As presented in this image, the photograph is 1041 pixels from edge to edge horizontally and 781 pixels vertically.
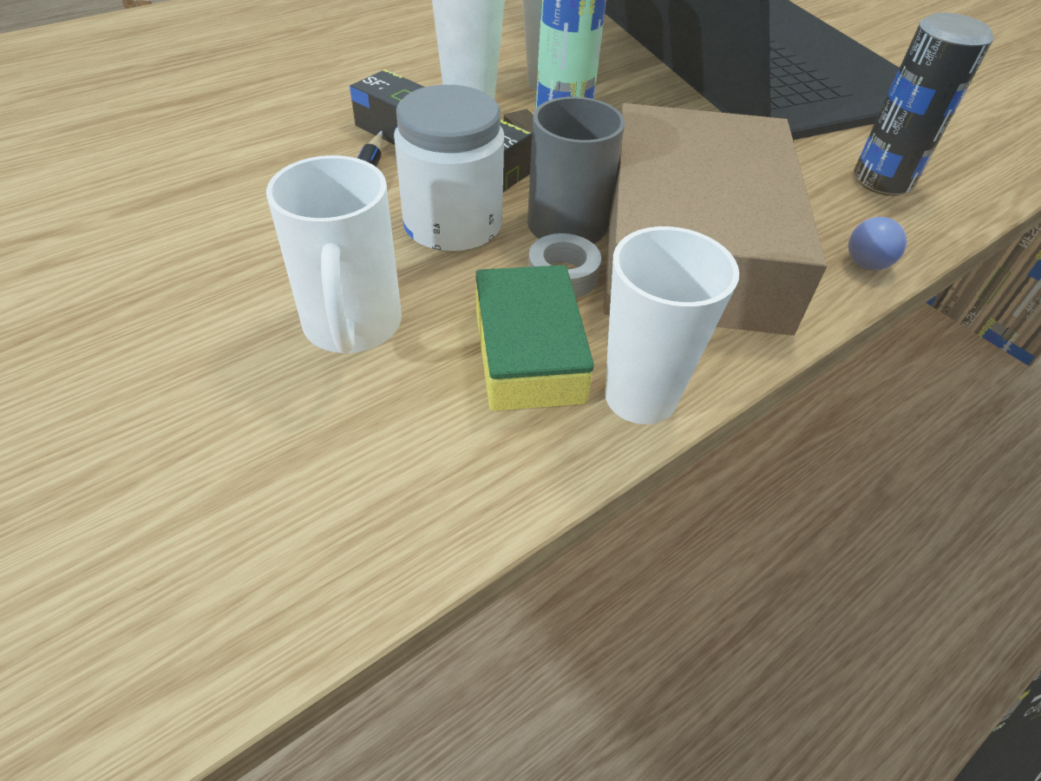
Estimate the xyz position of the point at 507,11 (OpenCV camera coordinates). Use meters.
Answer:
(-0.015, -0.459, 0.842)

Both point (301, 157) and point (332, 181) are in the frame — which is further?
point (301, 157)

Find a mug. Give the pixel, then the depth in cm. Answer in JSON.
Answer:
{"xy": [573, 167], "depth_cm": 48.9}

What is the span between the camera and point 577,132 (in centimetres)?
53.6

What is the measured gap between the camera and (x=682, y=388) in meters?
0.409

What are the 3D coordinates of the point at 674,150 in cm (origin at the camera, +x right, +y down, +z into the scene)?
(11.6, -18.1, 52.4)

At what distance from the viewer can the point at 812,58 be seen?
2.499 feet

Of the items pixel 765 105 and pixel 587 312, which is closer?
pixel 587 312

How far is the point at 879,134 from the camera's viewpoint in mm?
583

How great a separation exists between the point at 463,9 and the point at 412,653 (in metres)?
0.504

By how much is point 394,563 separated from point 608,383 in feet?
0.542

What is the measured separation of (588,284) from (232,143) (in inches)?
14.18

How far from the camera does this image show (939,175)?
2.084 feet

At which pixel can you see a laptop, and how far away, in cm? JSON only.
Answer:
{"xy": [737, 60], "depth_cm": 61.8}

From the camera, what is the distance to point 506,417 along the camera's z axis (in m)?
0.428

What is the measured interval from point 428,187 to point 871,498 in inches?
41.04

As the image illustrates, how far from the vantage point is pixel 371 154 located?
589 millimetres

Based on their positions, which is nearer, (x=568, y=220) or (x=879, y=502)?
(x=568, y=220)

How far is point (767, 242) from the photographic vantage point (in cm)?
45.2
